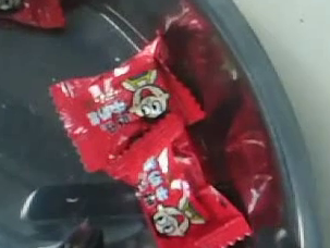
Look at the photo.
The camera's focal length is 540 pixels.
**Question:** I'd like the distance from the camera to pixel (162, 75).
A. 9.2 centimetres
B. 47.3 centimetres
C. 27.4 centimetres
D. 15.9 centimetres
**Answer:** D.

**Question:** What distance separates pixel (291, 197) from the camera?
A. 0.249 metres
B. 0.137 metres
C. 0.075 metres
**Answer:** B.

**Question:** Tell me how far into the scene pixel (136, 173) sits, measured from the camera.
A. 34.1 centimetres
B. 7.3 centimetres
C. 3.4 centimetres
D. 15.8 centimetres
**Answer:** D.

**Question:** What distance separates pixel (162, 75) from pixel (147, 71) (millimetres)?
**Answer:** 5 millimetres

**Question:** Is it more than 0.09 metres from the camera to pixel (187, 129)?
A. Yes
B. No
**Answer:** A.

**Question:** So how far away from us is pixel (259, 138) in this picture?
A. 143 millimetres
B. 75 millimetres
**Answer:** A.

